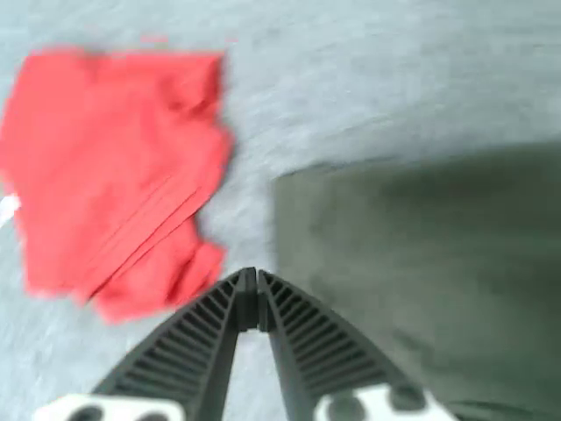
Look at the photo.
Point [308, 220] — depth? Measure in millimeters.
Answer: 246 millimeters.
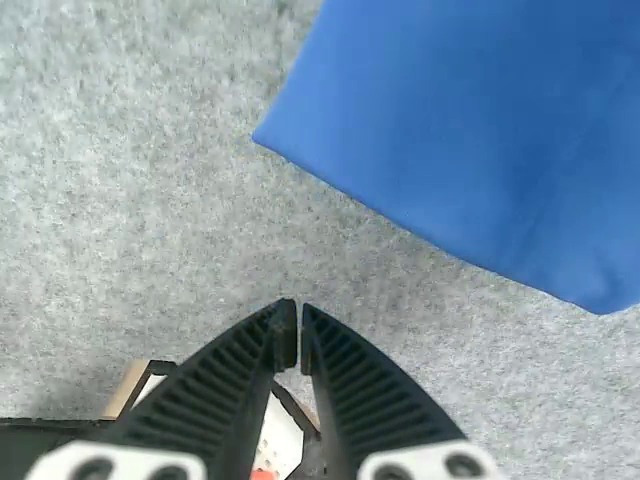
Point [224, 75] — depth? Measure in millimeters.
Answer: 184 millimeters.
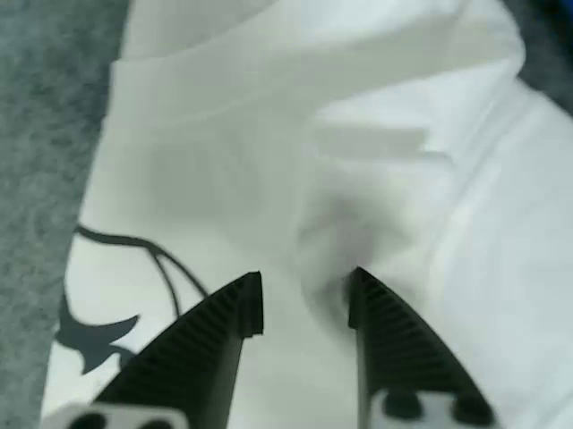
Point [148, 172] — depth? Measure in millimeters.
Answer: 151 millimeters.
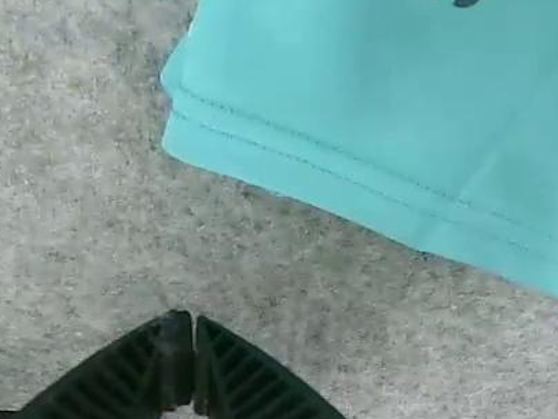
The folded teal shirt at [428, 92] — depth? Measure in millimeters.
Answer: 160 millimeters.
